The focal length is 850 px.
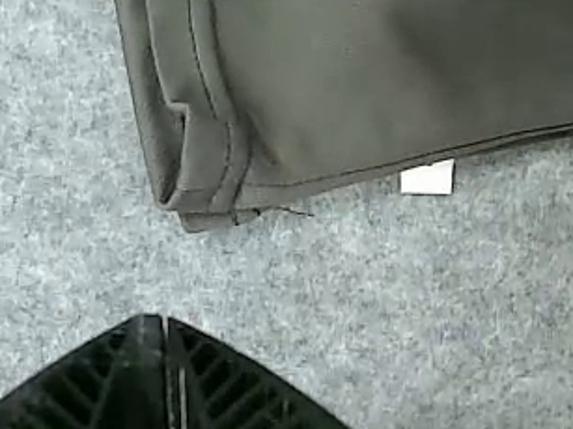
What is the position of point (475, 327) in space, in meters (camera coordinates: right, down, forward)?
(0.051, 0.030, 0.237)

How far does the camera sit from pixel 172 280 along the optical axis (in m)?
0.229

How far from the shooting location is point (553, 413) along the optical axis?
0.243 m

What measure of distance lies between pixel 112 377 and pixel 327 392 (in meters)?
0.129

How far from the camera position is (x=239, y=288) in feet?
0.758

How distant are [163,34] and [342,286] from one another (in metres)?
0.082

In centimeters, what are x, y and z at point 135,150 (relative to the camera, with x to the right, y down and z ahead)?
(-4.0, -1.7, 22.3)

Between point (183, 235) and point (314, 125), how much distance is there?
0.046 m

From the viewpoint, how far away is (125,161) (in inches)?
8.78

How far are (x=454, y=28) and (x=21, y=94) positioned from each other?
114mm

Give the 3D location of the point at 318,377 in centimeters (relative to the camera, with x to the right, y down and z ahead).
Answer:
(0.9, 4.5, 23.6)

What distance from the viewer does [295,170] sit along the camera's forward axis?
0.743 ft

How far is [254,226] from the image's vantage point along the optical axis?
229 mm

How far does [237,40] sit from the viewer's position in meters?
0.219

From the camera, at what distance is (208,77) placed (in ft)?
0.705

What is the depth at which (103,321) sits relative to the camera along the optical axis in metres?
0.229

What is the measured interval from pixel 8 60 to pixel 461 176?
12.3 cm

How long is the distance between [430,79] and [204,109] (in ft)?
0.195
